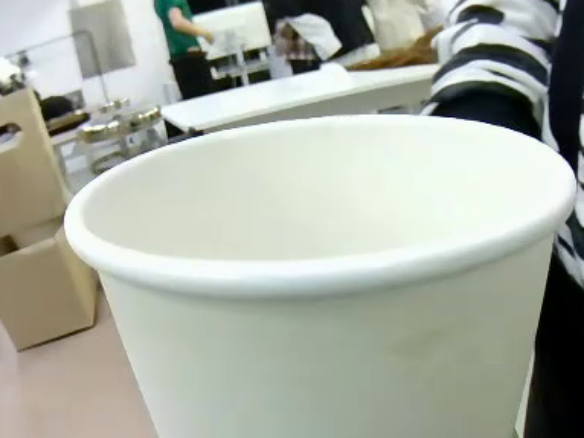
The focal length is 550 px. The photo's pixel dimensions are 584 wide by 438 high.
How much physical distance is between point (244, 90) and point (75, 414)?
5.577 ft

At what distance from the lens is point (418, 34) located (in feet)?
10.732

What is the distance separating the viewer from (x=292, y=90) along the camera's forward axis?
1701mm

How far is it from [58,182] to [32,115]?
2.94 inches

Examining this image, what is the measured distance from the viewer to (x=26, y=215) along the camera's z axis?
52.7cm

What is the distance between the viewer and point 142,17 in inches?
240.21

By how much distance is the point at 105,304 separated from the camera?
20.94 inches

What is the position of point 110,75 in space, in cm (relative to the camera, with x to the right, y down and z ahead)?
(-208.5, -168.3, 606.1)

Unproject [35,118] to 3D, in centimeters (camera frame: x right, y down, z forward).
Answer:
(-25.7, -10.6, 51.5)

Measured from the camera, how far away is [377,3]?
3130mm

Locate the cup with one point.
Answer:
[325,344]

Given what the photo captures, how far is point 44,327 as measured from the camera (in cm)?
47.8

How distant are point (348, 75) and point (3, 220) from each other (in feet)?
4.863

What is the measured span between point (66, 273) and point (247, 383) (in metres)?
0.446

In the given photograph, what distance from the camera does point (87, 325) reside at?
0.491 metres
